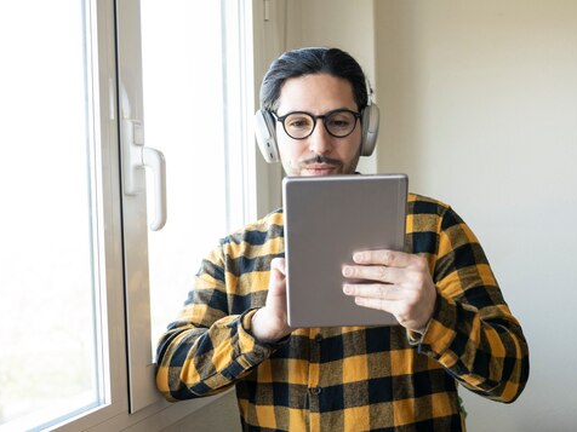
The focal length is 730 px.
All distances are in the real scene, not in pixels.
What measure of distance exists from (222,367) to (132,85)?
0.52m

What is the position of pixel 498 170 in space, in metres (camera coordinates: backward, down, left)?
(-2.12, -0.13, -0.62)

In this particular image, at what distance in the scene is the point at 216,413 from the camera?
1.59 m

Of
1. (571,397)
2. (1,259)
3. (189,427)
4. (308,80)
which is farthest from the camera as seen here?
(571,397)

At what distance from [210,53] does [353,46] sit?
0.60 meters

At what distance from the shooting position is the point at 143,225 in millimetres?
1323

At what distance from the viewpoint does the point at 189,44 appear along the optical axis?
1.63 m

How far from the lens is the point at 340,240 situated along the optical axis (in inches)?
37.4

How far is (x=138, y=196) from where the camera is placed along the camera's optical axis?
1.31 meters

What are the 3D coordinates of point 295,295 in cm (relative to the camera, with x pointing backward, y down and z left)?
(-98, 11, -1)

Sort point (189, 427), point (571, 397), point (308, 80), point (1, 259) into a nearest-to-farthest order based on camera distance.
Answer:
point (1, 259), point (308, 80), point (189, 427), point (571, 397)

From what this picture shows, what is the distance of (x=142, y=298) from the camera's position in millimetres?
1321

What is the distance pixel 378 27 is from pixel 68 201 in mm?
1353

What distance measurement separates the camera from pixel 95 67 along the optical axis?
3.96 feet

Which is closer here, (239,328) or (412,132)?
(239,328)

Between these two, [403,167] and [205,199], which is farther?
[403,167]

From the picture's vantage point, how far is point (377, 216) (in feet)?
3.08

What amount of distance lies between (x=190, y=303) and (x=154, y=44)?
0.52 meters

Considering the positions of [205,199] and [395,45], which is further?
[395,45]

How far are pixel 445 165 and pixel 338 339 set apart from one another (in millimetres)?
1094

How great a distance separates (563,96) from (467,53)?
304 mm

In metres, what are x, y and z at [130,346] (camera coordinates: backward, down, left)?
(-1.28, 0.23, 0.27)

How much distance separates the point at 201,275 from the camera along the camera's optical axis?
133 cm
